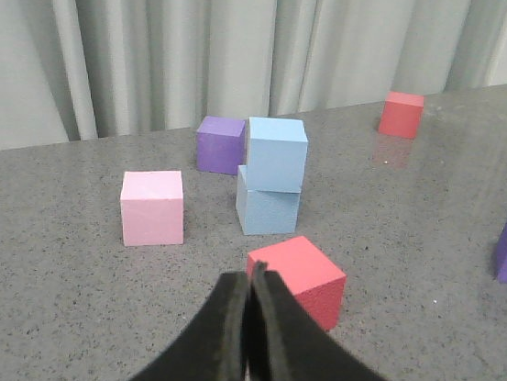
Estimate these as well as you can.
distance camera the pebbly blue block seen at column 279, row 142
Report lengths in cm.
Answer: 44.9
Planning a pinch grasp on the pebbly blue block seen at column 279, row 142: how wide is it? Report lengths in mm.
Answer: 59
